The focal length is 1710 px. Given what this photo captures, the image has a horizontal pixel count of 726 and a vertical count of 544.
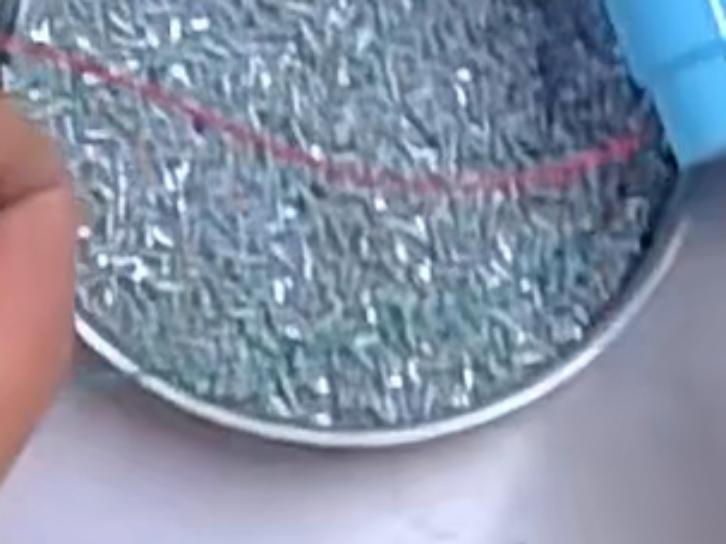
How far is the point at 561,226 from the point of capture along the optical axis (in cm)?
32.9

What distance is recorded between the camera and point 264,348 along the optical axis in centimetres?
32.1

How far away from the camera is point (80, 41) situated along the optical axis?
1.066ft

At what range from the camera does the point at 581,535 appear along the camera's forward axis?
331mm

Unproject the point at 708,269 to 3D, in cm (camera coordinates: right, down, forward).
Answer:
(6.7, -0.1, 34.2)

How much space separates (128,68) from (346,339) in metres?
0.067

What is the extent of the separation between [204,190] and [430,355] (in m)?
0.053

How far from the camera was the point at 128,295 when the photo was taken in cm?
31.6

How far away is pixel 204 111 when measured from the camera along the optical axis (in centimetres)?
32.9

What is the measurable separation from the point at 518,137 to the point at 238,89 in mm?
55

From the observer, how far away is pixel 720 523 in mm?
336

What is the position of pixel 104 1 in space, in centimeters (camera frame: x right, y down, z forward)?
(-5.0, -5.3, 32.8)

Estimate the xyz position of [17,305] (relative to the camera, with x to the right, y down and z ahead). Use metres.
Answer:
(-0.051, 0.005, 0.250)

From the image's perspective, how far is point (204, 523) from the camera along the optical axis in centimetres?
32.4

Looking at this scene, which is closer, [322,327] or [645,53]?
[645,53]

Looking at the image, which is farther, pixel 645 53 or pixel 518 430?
pixel 518 430

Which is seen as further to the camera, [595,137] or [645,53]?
[595,137]

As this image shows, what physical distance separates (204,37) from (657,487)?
0.122 m

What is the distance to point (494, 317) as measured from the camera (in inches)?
12.79

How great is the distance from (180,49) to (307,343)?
0.063 metres
